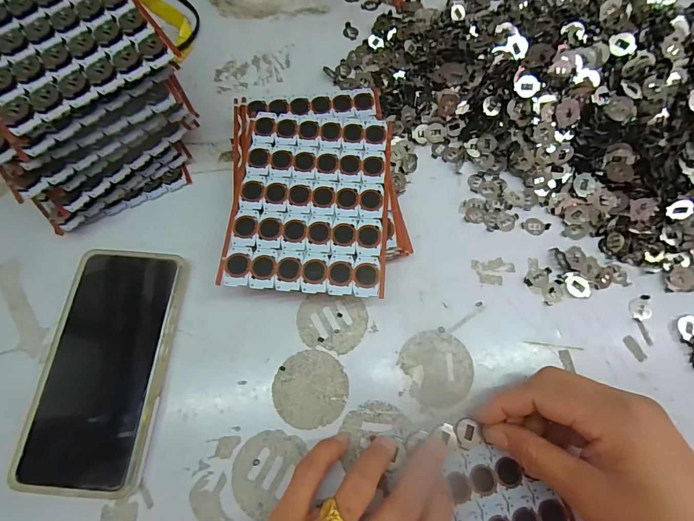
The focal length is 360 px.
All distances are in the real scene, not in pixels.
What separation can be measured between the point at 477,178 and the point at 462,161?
2.1cm

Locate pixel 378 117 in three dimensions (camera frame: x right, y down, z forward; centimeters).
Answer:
(2.7, -12.2, 30.5)

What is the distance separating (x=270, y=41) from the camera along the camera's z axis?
1.260ft

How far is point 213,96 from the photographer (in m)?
0.356

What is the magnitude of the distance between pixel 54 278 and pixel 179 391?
140 mm

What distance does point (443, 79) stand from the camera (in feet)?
1.029

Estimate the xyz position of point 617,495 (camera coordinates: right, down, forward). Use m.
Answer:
(0.135, 0.117, 0.179)

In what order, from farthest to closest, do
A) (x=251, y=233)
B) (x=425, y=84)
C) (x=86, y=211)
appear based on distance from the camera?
(x=425, y=84) > (x=86, y=211) > (x=251, y=233)

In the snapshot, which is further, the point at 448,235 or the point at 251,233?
the point at 448,235

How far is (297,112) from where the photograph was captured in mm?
306

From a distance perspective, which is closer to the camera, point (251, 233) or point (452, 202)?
point (251, 233)

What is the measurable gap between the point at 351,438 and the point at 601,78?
0.341 metres

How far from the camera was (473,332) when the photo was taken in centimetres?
27.8

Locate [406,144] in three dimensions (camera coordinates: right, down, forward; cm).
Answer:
(5.5, -10.7, 33.2)

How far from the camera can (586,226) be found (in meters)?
0.303

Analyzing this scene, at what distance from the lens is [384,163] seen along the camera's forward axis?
0.286 metres

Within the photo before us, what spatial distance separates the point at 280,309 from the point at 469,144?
0.221m

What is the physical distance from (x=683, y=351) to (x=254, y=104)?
1.284ft

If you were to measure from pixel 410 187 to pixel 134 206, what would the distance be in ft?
0.797

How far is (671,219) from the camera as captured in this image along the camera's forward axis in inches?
11.20

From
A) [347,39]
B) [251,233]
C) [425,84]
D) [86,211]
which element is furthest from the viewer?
[347,39]

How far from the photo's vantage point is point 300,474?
20.9 centimetres

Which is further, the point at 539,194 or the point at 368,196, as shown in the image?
the point at 539,194
